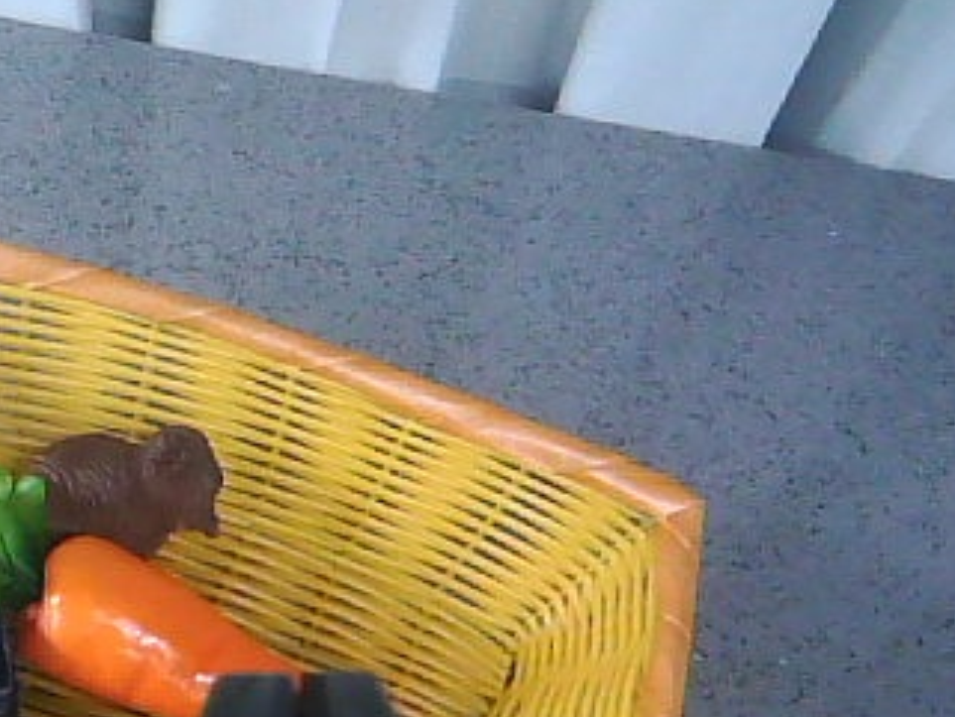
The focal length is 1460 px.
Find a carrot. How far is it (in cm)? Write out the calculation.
Position in the image: (114, 623)
Edges: (129, 705), (187, 588)
Span in pixels = √((187 - 129)² + (705 - 588)²) = 131 px
True span ≈ 3.6 cm
Distance = focal length · true span / span in pixels = 1460 · 3.6 / 131 = 40.1 cm
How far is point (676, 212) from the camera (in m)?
0.63
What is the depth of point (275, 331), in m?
0.46
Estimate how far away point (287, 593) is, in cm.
46.8
